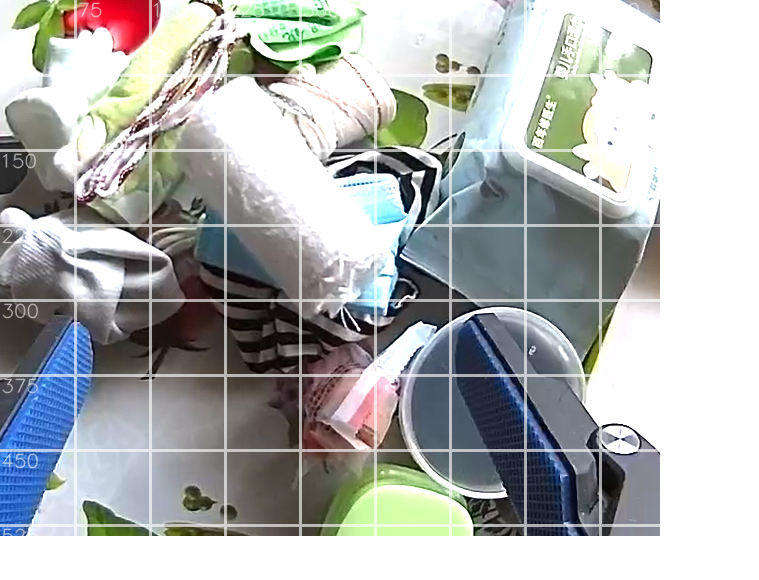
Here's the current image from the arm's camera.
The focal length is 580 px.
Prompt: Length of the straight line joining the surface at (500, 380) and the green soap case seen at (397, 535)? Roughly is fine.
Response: 11 cm

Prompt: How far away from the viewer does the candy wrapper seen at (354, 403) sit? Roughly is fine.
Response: 20 cm

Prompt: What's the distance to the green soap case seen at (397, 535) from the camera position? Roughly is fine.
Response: 19 cm

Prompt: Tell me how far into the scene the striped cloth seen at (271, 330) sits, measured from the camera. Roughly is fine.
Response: 25 cm

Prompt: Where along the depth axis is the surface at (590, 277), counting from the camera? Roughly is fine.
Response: 22 cm

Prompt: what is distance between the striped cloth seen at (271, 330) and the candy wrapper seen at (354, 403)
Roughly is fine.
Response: 6 cm

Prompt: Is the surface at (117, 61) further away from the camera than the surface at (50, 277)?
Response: Yes

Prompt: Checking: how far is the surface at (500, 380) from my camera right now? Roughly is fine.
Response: 11 cm

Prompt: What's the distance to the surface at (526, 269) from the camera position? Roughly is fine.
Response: 23 cm

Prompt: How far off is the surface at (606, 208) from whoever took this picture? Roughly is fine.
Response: 21 cm

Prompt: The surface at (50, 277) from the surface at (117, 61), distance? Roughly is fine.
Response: 12 cm

